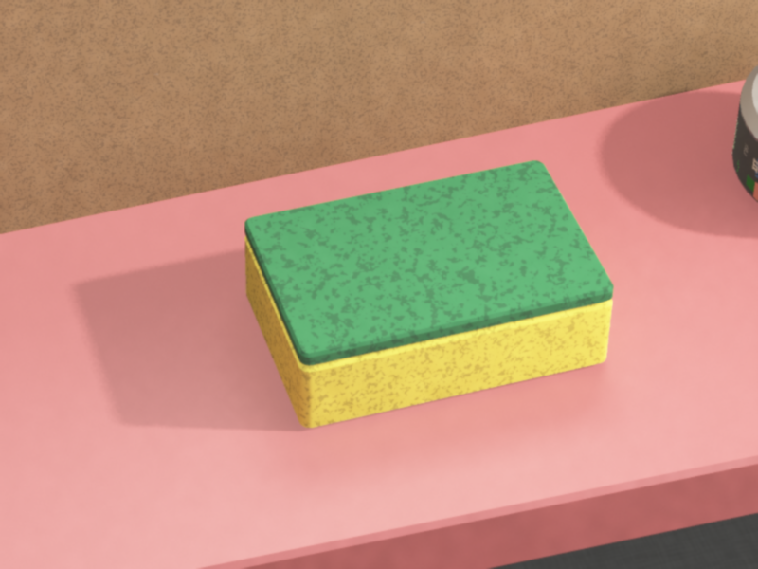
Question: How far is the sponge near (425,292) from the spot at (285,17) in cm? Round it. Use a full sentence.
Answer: The estimated distance from the spot at (285,17) to the sponge near (425,292) is 12cm.

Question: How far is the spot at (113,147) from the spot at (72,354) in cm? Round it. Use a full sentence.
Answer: The estimated distance from the spot at (72,354) to the spot at (113,147) is 8cm.

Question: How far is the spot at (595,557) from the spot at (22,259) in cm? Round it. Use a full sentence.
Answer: The estimated distance from the spot at (22,259) to the spot at (595,557) is 107cm.

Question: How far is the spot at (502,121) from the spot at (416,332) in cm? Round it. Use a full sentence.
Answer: The estimated distance from the spot at (416,332) to the spot at (502,121) is 16cm.

